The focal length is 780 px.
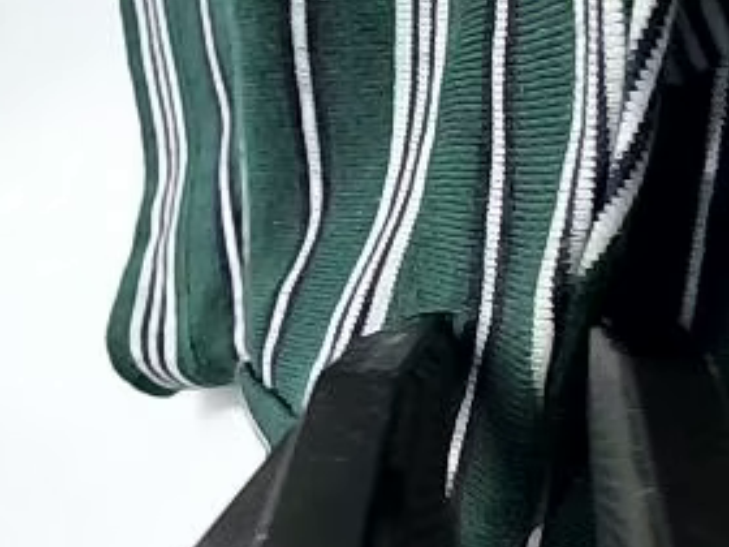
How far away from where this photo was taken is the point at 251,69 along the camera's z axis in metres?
0.145

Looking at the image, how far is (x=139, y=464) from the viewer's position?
196mm

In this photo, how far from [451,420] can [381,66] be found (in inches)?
2.52

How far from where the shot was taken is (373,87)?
0.130 metres

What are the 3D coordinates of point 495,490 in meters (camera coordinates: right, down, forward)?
(0.016, 0.027, 0.096)

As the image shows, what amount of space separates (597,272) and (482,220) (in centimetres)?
1.9

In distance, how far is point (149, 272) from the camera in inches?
7.26

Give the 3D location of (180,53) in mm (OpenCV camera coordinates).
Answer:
(-41, -50, 188)

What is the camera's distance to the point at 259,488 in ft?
0.222

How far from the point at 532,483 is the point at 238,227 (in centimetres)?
8.7

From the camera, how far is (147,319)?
0.182 meters

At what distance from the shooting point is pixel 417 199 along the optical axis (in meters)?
0.113

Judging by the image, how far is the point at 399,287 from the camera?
11.4cm

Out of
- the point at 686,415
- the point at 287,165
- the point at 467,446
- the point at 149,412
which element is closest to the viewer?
the point at 686,415

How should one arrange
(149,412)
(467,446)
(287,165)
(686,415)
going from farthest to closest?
(149,412), (287,165), (467,446), (686,415)

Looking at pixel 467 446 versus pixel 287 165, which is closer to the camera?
pixel 467 446

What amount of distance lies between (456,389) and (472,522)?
0.018m

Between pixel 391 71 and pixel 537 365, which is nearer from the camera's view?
pixel 537 365

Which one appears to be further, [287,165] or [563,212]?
[287,165]

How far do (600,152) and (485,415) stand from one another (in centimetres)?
3.5

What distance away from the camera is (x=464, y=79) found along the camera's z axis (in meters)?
0.107

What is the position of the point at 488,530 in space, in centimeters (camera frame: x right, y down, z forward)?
(1.6, 3.3, 9.8)
